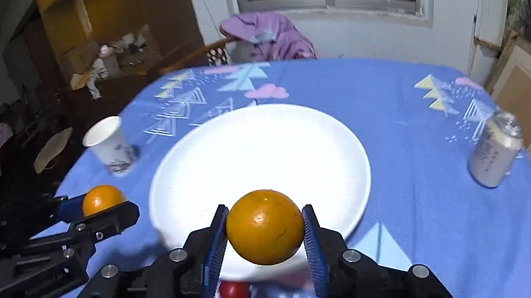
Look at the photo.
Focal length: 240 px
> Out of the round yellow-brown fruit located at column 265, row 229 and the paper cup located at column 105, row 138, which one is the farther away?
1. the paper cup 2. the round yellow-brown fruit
1
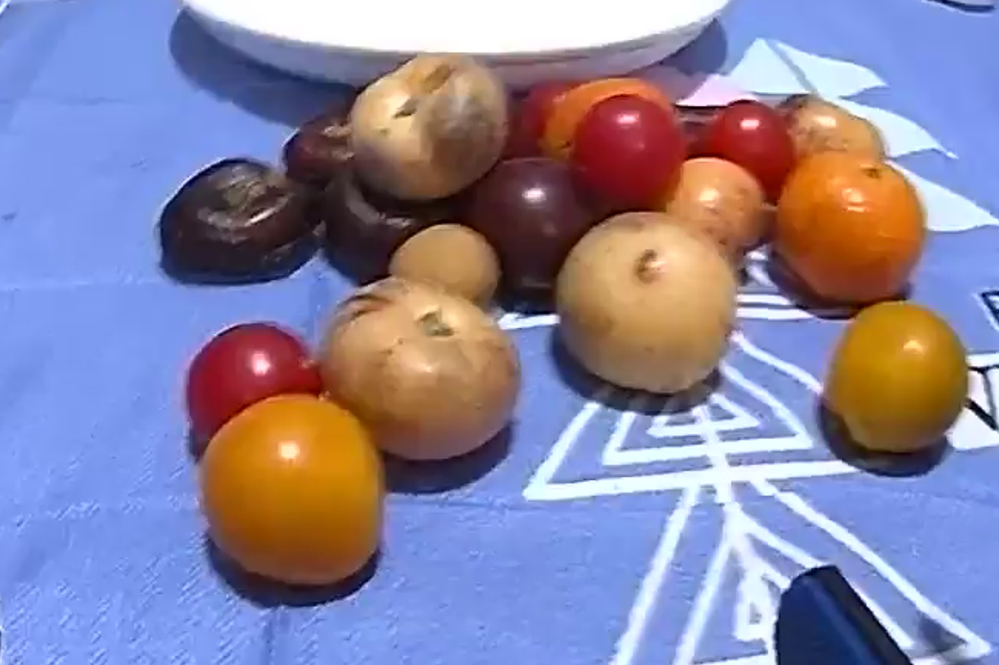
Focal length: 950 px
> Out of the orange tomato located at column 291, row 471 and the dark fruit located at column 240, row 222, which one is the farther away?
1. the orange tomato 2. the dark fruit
2
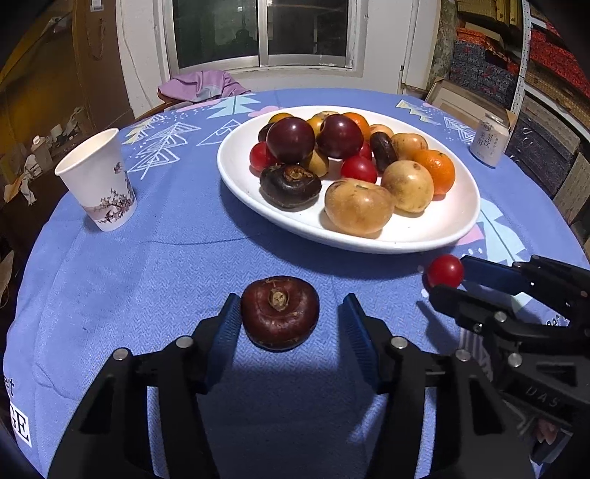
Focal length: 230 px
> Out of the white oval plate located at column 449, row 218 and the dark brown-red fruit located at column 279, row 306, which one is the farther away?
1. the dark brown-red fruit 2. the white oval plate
2
